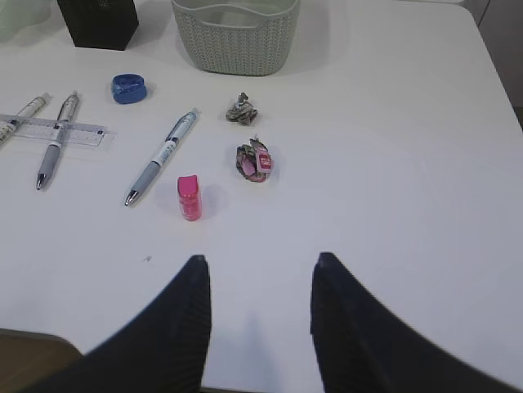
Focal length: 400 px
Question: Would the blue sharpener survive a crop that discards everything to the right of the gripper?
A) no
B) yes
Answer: B) yes

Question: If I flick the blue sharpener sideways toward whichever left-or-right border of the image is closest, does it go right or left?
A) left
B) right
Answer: A) left

